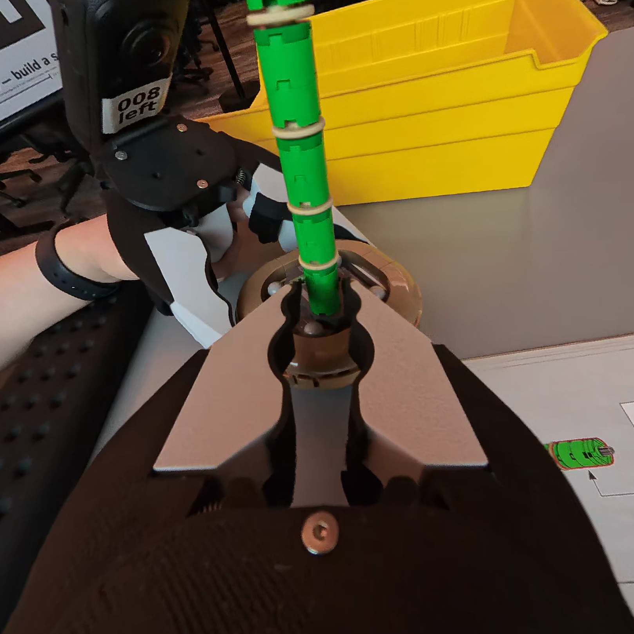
The surface at column 423, row 432 has a depth from the camera of 7 cm.
From where the picture was taken, the yellow bin at column 438, row 119 is about 22 cm away.
Measured in 3D, the distance from the yellow bin at column 438, row 119 to the pot at column 401, row 294 is 15 cm.
Measured from the camera, the closer of the black wristband at column 56, row 269 and the stalk at column 296, row 140 is the stalk.
The distance between the camera and the pot at column 401, row 294 comes out to 16 cm.
The depth at the surface at column 623, row 323 is 18 cm.
The depth at the surface at column 98, row 373 is 24 cm.
Along the camera's viewing axis, the surface at column 540, row 53 is 24 cm out.
